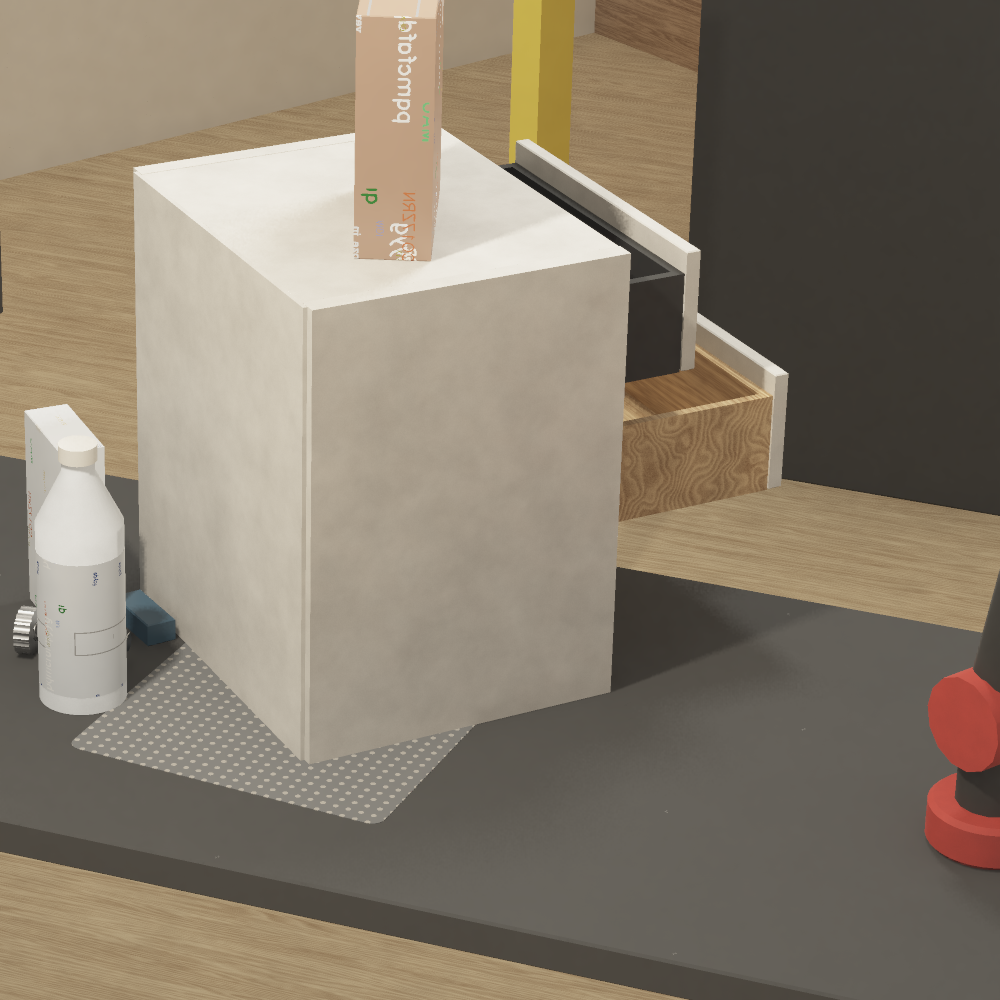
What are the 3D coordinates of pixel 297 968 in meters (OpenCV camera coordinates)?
(-0.220, 0.508, 3.973)

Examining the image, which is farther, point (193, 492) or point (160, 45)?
point (160, 45)

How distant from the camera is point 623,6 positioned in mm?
6820

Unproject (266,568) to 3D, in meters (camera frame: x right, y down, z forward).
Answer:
(-0.178, 0.052, 2.787)

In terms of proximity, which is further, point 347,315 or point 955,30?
point 955,30

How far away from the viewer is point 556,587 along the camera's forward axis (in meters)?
2.842

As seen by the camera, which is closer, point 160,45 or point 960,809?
point 960,809

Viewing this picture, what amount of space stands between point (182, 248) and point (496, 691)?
16.55 inches

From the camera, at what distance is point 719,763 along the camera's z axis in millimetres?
2813

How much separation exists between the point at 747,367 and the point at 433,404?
1.084 ft

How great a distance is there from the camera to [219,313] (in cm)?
277.5

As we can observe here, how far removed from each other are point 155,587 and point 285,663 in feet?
0.822

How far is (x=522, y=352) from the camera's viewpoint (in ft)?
8.979

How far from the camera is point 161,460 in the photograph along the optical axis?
2.938 metres

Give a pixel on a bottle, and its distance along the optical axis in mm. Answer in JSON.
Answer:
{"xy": [80, 588], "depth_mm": 2805}

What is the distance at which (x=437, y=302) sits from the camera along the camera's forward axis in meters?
2.682

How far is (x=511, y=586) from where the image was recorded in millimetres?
2820

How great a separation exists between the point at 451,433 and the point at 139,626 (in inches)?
14.76
